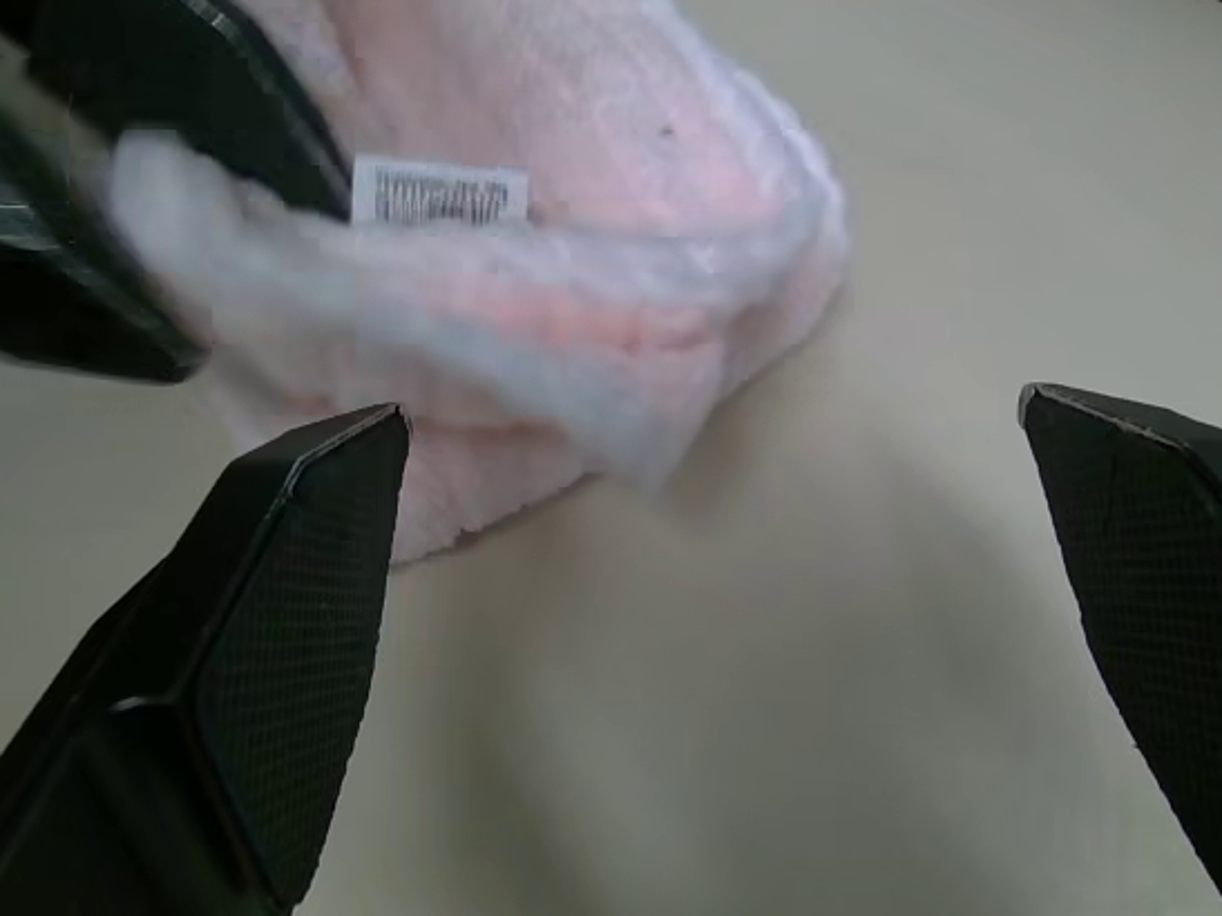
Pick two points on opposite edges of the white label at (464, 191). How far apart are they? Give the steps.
Physical size: about 2.5 cm
Endpoints: (354, 191), (528, 191)
Size in the image = 528 - 354 = 174 px
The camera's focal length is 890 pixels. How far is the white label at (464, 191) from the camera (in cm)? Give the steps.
Depth = focal length * physical size / size in the image = 890 * 2.5 / 174 = 12.8 cm
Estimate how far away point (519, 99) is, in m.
0.156
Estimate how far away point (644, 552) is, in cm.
14.8
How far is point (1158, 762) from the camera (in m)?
0.076
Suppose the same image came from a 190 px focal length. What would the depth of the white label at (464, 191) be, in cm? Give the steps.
Depth = focal length * physical size / size in the image = 190 * 2.5 / 174 = 2.7 cm
